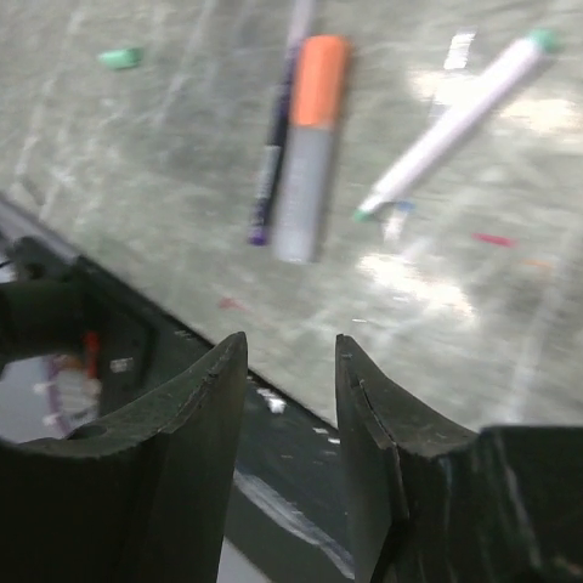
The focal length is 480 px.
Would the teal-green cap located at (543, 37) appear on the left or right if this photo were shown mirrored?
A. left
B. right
A. left
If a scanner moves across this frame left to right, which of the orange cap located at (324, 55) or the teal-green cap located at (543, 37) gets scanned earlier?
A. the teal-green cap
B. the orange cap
B. the orange cap
